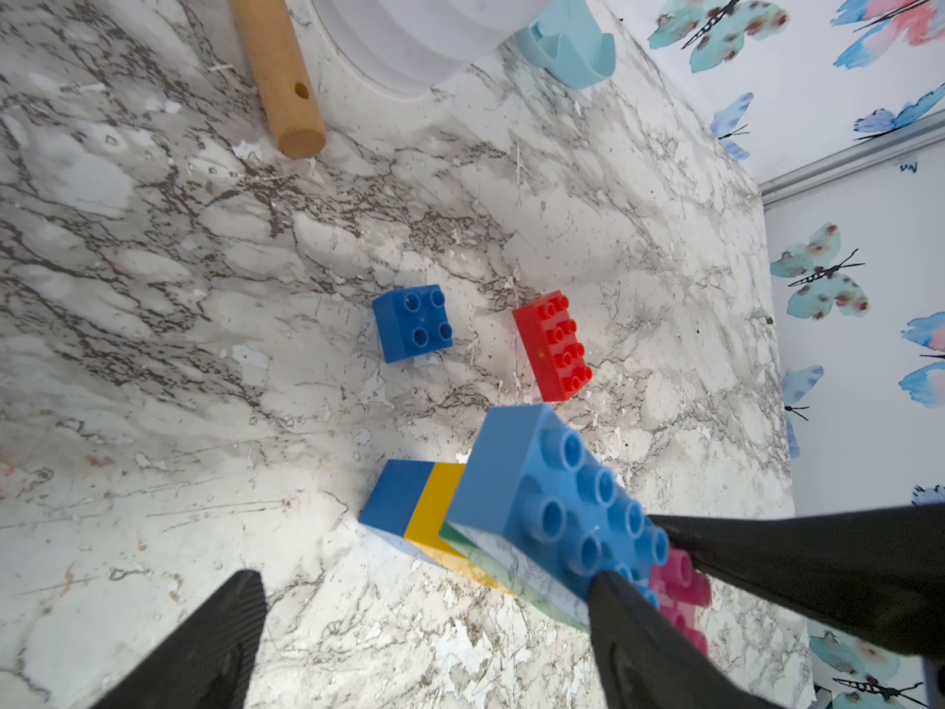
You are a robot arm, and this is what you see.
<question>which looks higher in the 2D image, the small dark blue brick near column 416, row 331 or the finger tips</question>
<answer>The small dark blue brick near column 416, row 331</answer>
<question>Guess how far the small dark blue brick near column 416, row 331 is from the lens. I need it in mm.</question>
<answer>196 millimetres</answer>
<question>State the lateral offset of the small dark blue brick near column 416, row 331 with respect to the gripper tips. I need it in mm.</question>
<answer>Left: 3 millimetres</answer>
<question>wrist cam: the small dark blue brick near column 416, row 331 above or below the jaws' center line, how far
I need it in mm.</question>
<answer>Up: 12 millimetres</answer>
